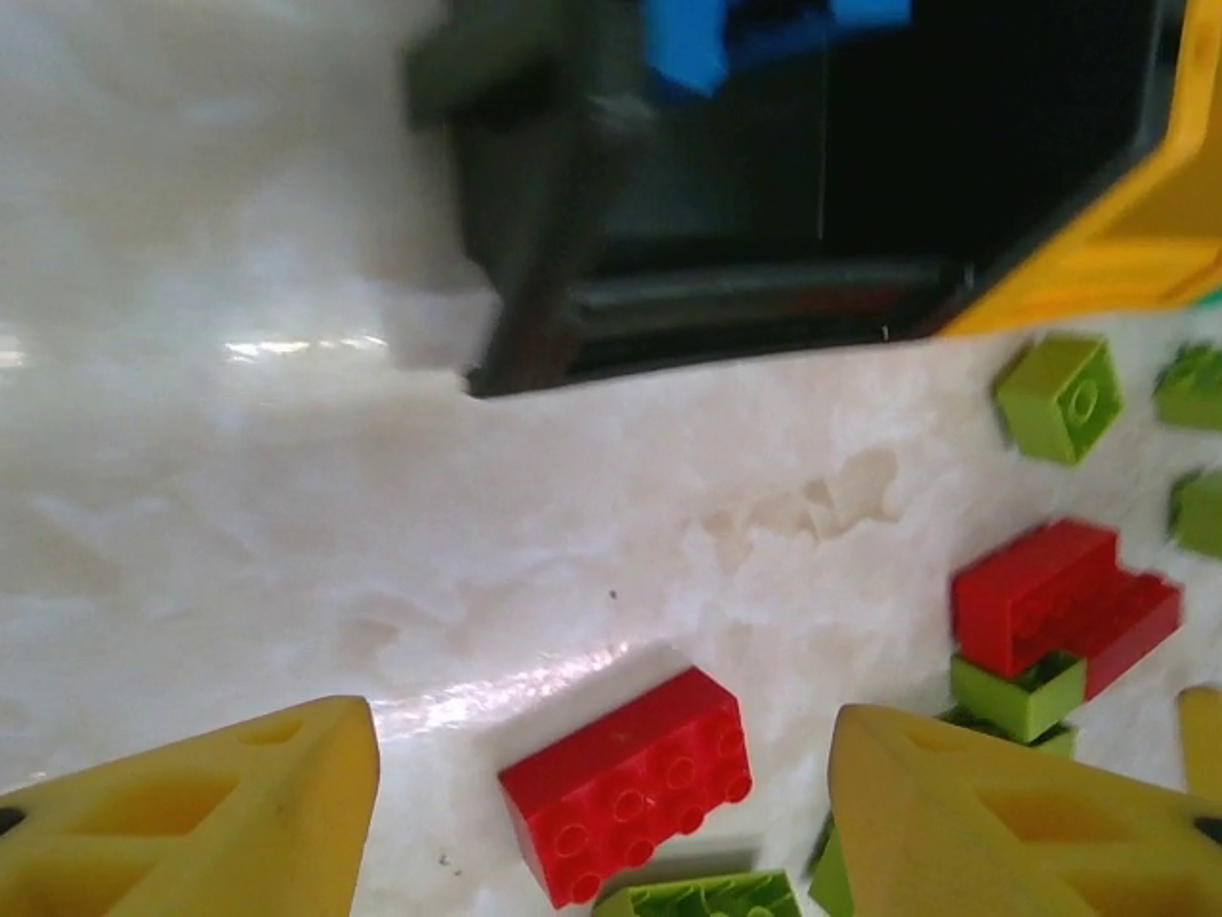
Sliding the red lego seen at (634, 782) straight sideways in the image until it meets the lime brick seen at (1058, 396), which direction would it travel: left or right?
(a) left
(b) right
(b)
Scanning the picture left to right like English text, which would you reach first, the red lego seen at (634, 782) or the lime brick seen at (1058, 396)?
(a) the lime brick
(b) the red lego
(b)
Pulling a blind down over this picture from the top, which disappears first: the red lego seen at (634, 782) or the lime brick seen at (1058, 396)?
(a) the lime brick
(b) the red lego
(a)
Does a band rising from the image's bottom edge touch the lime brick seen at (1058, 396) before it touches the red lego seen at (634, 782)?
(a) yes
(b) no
(b)
